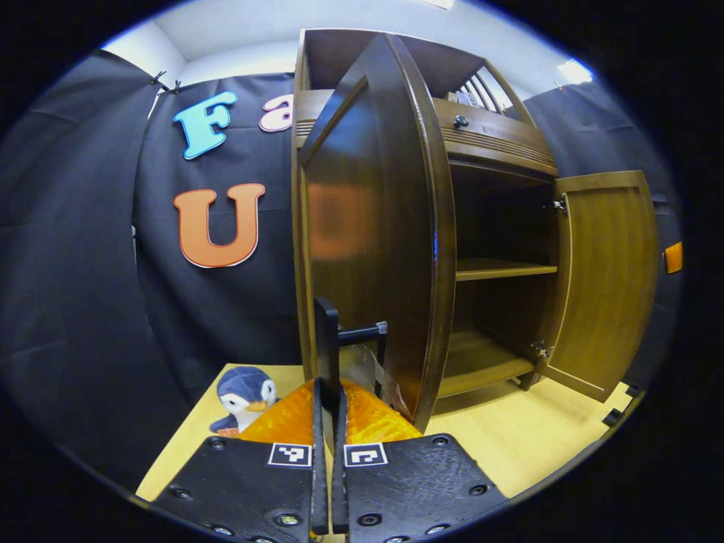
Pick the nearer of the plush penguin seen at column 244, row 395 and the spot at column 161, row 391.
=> The plush penguin seen at column 244, row 395
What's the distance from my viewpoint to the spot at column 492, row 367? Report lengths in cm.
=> 49.7 centimeters
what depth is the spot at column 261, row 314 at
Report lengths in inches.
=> 28.4 inches
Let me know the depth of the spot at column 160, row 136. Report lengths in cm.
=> 50.5 centimeters
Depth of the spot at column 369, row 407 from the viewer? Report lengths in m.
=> 0.102 meters
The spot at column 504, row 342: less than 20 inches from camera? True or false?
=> False
